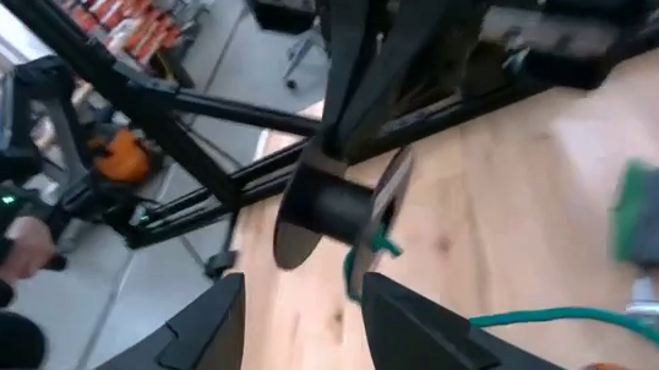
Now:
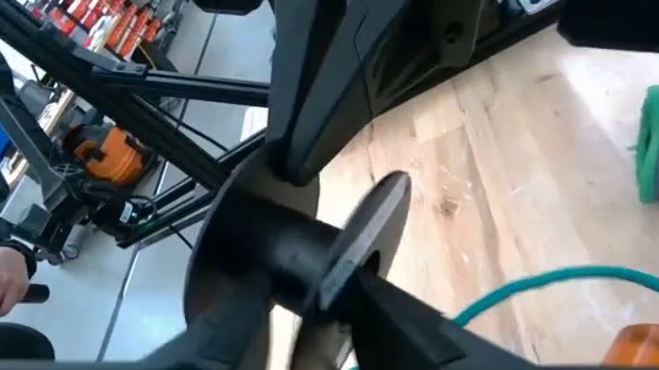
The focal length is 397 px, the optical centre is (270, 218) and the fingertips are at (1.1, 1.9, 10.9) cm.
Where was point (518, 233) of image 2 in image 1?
[507, 274]
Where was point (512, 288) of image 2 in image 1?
[499, 320]
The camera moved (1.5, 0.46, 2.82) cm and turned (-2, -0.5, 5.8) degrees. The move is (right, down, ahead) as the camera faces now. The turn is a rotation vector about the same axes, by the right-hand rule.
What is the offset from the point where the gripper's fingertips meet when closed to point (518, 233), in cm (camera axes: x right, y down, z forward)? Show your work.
Match in image 1: (507, 274)
Lens distortion: small
Without the rotation = (507, 274) rotated by (2, 0.5, -5.8) degrees = (515, 236)
Parallax in x = 515 − 518 = -3 px, too small to triangulate
Depth ≈ 28.1 cm
Right of the camera ≈ 17.8 cm
Down from the camera ≈ 1.1 cm
Offset = (right, down, depth) − fingertips = (17.8, 1.1, 28.1) − (1.1, 1.9, 10.9) = (16.7, -0.8, 17.2) cm
If I closed now, would that point be between the fingertips? no
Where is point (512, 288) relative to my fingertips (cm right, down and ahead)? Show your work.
Match in image 1: (499, 320)
Lens distortion: small
Without the rotation = (499, 320) rotated by (2, 0.5, -5.8) degrees = (510, 282)
Parallax in y = 282 − 288 = -6 px, too small to triangulate
Depth ≈ 26.3 cm
Right of the camera ≈ 16.2 cm
Down from the camera ≈ 4.7 cm
Offset = (right, down, depth) − fingertips = (16.2, 4.7, 26.3) − (1.1, 1.9, 10.9) = (15.1, 2.8, 15.4) cm
If I closed now, would that point be between the fingertips? no
